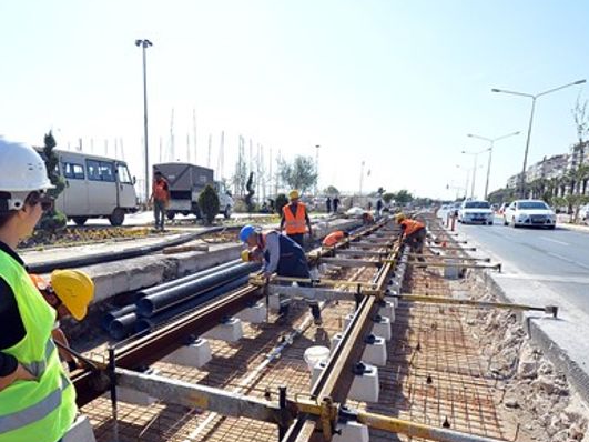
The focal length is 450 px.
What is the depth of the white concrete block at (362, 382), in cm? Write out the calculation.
Endpoints: (363, 362), (363, 402)
Real span ≈ 30.1 cm
Apparent span = 402 − 362 = 40 px
Depth = focal length × real span / apparent span = 450 × 30.1 / 40 = 338.6 cm
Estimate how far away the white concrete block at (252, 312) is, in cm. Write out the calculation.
Endpoints: (236, 315), (268, 315)
Real span ≈ 36.9 cm
Apparent span = 268 − 236 = 32 px
Depth = focal length × real span / apparent span = 450 × 36.9 / 32 = 518.9 cm
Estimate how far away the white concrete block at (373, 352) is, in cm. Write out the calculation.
Endpoints: (375, 335), (375, 365)
Real span ≈ 28.3 cm
Apparent span = 365 − 335 = 30 px
Depth = focal length × real span / apparent span = 450 × 28.3 / 30 = 424.5 cm
